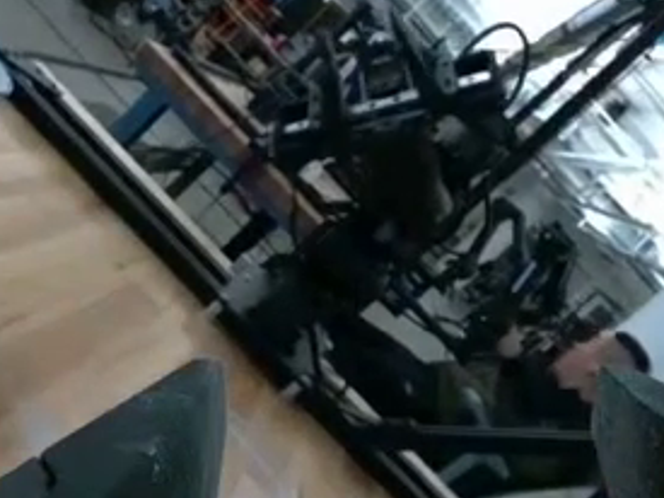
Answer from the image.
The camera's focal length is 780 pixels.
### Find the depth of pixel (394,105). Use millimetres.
618 mm.

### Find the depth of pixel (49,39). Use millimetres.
4261 mm.

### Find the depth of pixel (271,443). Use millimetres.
647 mm.

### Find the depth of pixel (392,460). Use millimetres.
822 mm.

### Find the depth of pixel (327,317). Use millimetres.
783 mm.

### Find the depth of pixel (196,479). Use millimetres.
90 mm.

